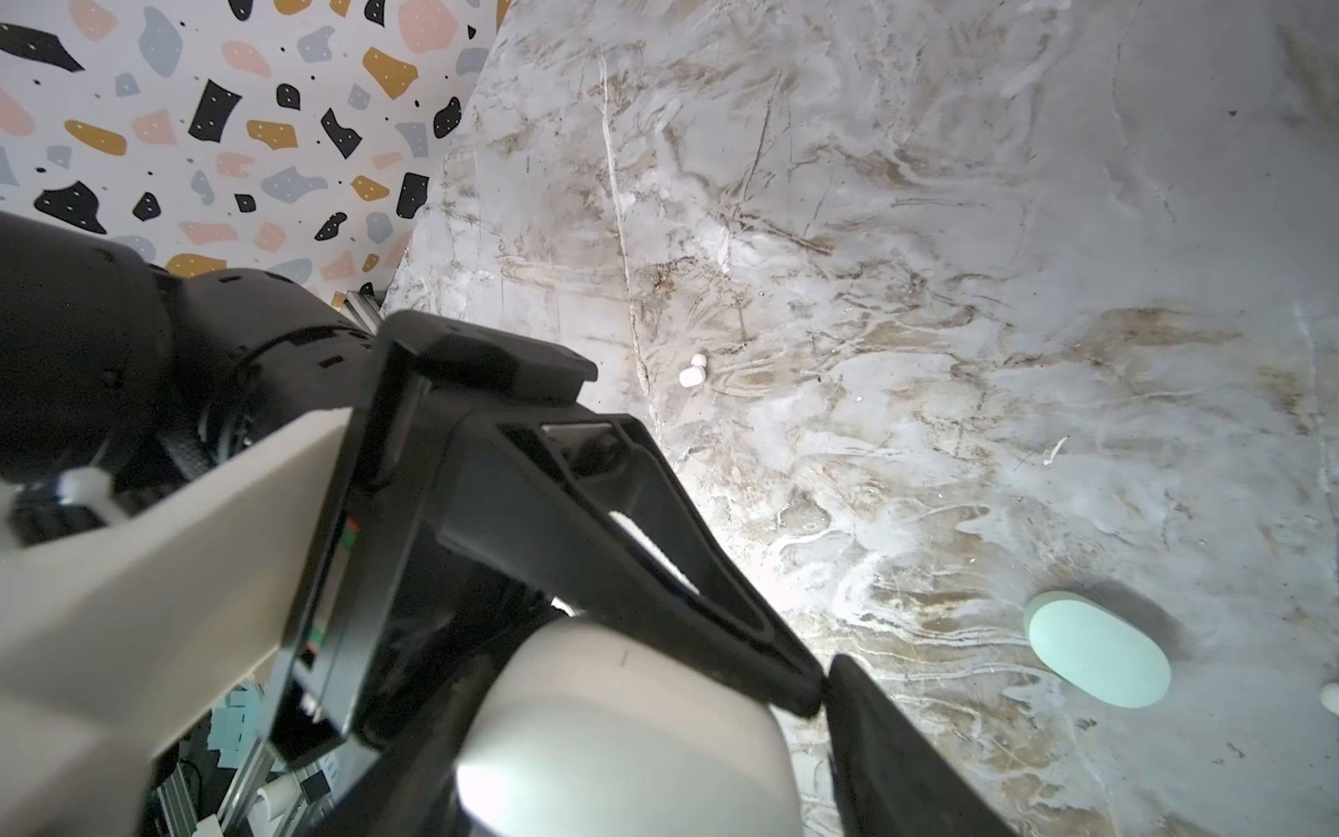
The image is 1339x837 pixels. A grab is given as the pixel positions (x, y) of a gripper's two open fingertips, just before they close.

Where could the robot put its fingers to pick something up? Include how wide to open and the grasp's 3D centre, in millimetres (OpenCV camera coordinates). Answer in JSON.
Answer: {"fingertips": [[1053, 684], [1117, 588]], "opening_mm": 63, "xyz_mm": [239, 118, 263]}

